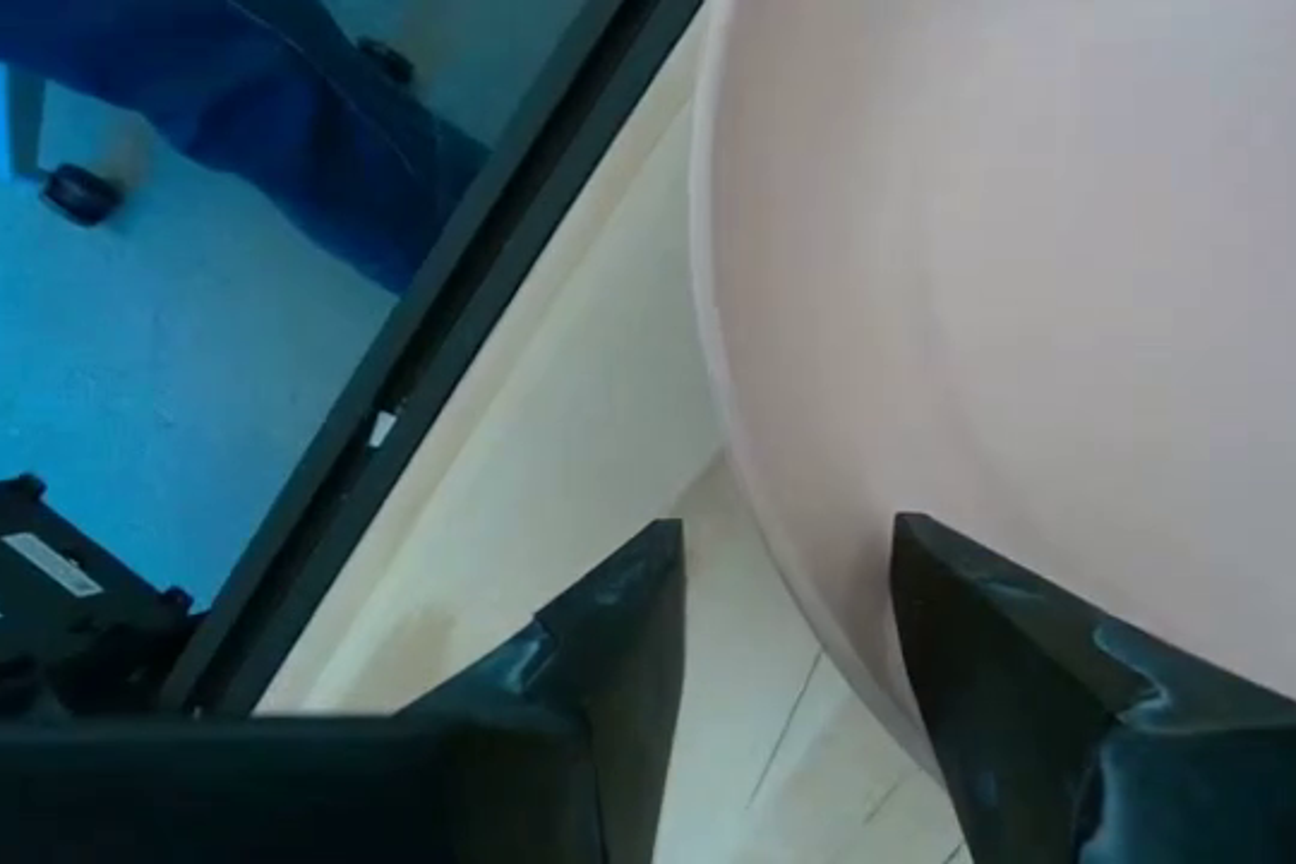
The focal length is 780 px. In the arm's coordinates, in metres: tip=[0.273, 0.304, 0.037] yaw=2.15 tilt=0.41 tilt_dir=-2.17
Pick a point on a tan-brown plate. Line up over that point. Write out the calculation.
Tan-brown plate: at (1086, 219)
Where the gripper would land: (782, 560)
Offset right in the picture ≈ 0.047 m
Offset up in the picture ≈ 0.052 m
Picture right, in the arm's axes = (cos(yaw), sin(yaw)) = (cos(2.15), sin(2.15)) = (-0.547, 0.837)
Picture up, in the arm's axes = (-sin(yaw), cos(yaw)) = (-0.837, -0.547)
Move = offset right × picture right + offset up × picture up = 0.047 × (-0.547, 0.837) + 0.052 × (-0.837, -0.547) = (-0.069, 0.011) m
Goal = tip + move = (0.273, 0.304) + (-0.069, 0.011) = (0.204, 0.315) m
Distance to move = √((-0.069)² + 0.011²) = 0.070 m
Lined up before moving (within 0.02 m)? 0.070 ≥ 0.02, so no
